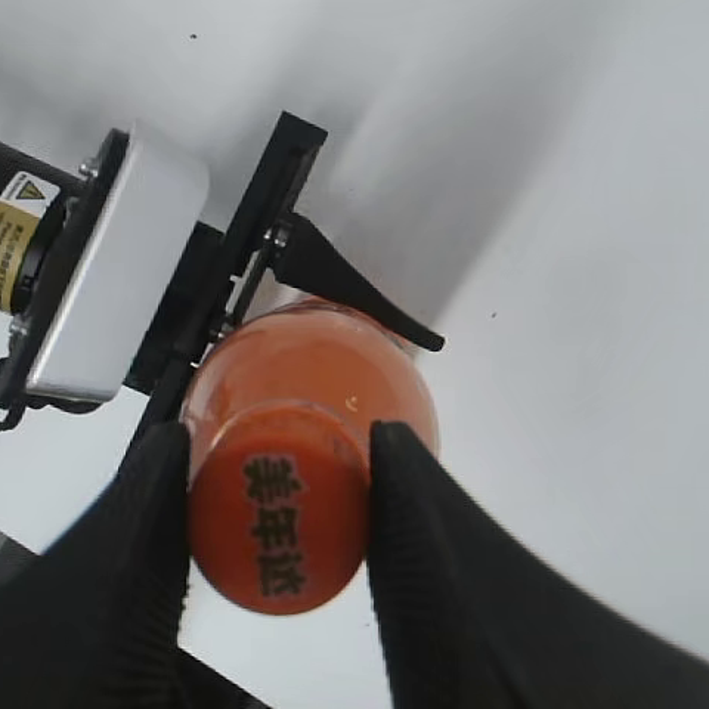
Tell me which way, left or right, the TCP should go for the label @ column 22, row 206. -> Easy: left.
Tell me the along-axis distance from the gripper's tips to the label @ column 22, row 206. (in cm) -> About 14.4 centimetres along the axis.
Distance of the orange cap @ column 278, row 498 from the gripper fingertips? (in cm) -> The orange cap @ column 278, row 498 is 0.8 centimetres away.
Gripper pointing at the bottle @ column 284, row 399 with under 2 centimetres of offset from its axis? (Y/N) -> Y.
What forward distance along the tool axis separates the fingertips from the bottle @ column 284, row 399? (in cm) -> Roughly 1.4 centimetres ahead of the tips.
